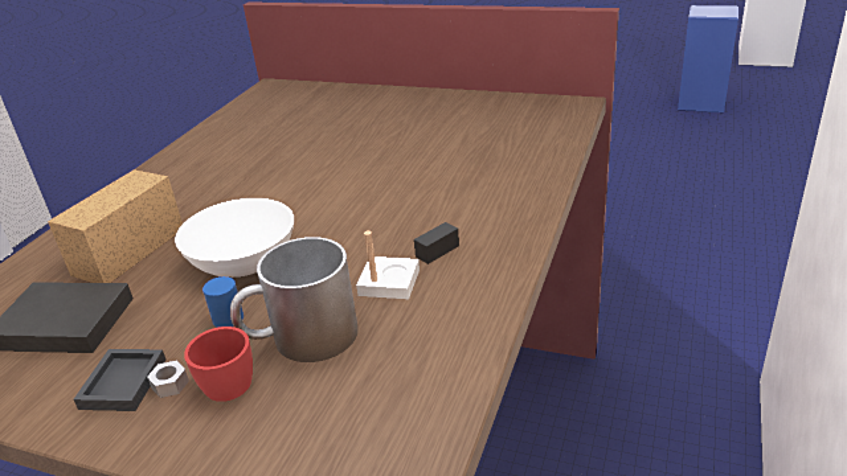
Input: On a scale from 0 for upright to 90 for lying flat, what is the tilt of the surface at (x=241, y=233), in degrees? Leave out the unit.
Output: 47
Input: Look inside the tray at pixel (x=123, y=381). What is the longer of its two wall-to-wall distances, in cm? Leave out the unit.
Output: 6
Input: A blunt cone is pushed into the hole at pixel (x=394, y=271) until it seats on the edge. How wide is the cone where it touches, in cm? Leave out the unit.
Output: 3
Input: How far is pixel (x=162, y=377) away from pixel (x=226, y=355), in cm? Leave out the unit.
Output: 7
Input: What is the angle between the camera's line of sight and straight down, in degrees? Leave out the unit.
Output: 57
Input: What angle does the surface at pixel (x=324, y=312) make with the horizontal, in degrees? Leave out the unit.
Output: 90
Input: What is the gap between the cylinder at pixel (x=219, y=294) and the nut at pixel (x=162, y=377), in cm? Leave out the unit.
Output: 7
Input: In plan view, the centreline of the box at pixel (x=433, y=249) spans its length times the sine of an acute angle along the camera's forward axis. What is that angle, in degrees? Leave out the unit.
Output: 42
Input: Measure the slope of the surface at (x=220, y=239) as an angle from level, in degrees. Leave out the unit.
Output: 43
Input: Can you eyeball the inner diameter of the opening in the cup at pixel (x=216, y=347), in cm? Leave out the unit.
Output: 6
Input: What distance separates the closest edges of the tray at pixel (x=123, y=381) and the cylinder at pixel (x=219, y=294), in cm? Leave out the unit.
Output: 6
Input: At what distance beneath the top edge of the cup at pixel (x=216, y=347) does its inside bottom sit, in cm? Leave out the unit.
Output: 5
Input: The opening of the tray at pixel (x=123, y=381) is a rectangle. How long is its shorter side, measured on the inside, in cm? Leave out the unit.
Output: 5
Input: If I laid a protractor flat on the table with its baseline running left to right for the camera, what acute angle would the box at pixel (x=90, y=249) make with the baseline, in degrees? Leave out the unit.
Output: 63
